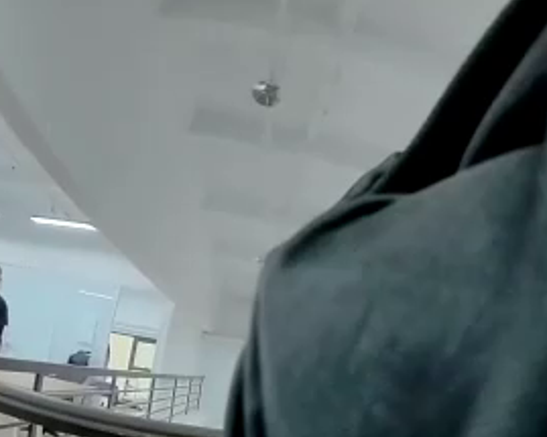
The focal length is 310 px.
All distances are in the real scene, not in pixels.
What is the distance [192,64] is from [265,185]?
1.82 metres

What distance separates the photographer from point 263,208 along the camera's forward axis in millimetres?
4704

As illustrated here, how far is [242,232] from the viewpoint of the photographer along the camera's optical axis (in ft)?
17.63

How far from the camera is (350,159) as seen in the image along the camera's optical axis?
3555 mm

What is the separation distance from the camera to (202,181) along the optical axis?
4.37 metres

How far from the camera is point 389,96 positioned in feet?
8.90

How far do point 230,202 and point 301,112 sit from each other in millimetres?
1944

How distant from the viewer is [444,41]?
210.4 centimetres

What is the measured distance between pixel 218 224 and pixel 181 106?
2268mm

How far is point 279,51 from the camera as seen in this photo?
2.62 meters

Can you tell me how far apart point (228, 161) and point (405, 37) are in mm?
2433

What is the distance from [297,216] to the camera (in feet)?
15.47

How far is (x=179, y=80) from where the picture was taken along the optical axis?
3.04 metres

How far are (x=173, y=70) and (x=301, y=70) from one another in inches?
45.42

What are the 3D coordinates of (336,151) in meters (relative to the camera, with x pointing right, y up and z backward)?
(0.674, 0.767, -3.503)

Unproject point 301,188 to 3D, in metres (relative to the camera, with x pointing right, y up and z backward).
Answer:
(0.363, 0.406, -4.183)

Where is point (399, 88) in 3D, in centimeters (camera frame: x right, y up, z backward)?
(102.6, 119.7, -259.7)

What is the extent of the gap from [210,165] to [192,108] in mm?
886
